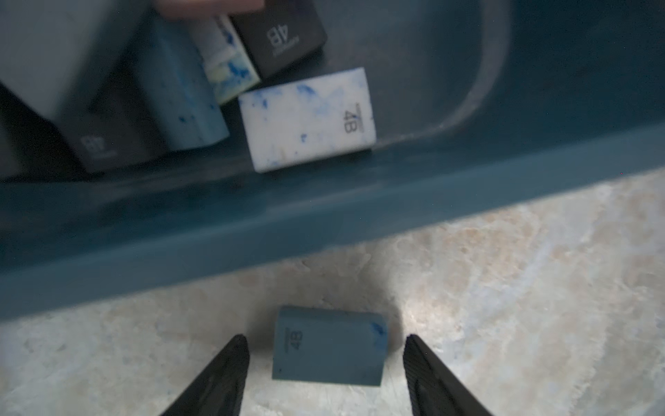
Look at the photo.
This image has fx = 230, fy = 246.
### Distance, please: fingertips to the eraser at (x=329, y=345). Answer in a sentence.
The gap from the gripper tips to the eraser at (x=329, y=345) is around 0.5 cm.

